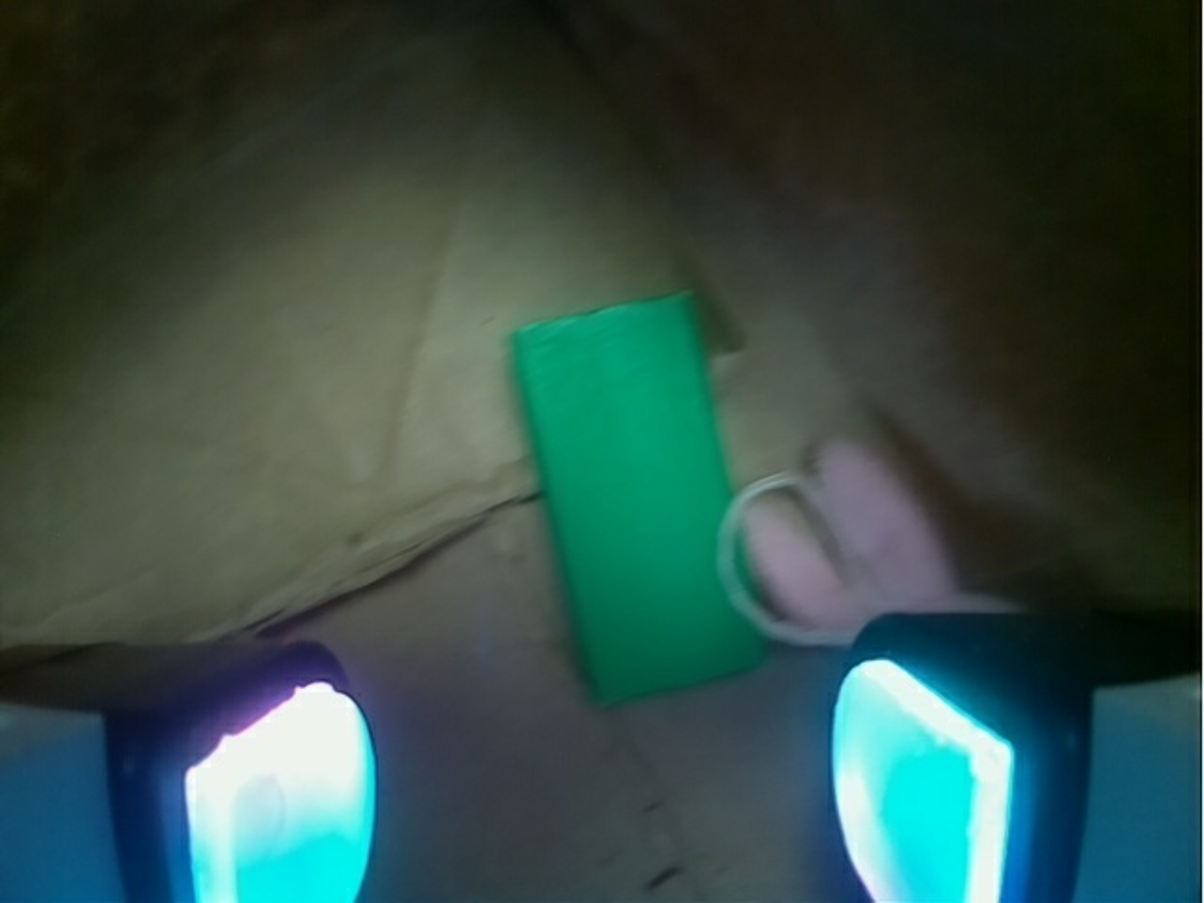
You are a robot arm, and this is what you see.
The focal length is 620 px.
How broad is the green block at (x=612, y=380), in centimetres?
Close to 3.3 centimetres.
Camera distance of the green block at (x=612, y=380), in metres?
Around 0.113 metres.
